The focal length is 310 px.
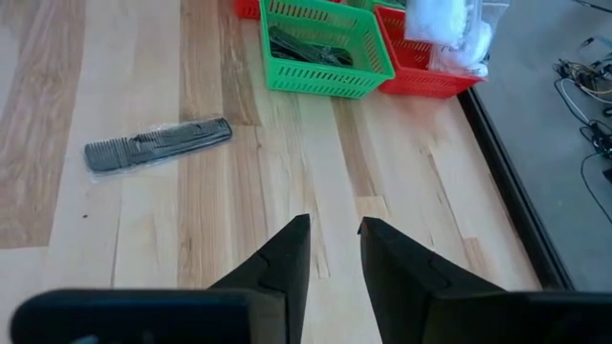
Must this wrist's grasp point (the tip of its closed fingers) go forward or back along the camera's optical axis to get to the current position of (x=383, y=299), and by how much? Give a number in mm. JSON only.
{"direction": "back", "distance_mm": 27}

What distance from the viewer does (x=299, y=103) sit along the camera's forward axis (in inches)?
14.47

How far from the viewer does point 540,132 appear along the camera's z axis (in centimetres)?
227.5

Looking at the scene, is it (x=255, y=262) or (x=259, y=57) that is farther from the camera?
(x=259, y=57)

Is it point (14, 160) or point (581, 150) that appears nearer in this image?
point (14, 160)

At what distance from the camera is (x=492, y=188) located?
41.8 cm

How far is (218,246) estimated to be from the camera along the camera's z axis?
0.871 ft

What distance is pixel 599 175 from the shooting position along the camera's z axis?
7.456ft

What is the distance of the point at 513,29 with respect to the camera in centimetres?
295.3

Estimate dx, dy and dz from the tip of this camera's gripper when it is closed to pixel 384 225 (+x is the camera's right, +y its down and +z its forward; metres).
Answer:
(0.014, -0.002, -0.012)

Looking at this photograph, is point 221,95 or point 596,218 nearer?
point 221,95

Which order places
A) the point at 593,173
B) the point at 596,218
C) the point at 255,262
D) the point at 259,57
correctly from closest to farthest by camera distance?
1. the point at 255,262
2. the point at 259,57
3. the point at 596,218
4. the point at 593,173

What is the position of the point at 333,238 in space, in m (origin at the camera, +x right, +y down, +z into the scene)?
(0.026, 0.064, 0.306)

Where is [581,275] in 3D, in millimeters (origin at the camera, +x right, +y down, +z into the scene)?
(1532, 571, 1715)

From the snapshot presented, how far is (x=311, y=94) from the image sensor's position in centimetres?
38.1

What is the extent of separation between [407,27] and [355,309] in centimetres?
35.2

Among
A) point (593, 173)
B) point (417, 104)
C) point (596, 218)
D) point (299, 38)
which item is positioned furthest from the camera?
point (593, 173)

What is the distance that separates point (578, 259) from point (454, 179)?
6.533ft

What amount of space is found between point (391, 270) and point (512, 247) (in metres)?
0.390

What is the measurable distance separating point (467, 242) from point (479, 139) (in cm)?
16.8

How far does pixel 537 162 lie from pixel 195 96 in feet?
7.985

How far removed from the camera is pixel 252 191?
299 mm

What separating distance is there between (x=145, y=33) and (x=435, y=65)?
0.383 meters

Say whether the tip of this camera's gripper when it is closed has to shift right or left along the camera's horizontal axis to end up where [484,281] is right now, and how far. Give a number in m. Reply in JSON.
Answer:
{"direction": "right", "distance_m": 0.026}

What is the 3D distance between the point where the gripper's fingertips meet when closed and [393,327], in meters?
0.039

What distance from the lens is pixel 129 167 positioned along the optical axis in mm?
268

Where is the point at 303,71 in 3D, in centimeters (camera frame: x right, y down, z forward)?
(-0.3, -10.9, 33.2)
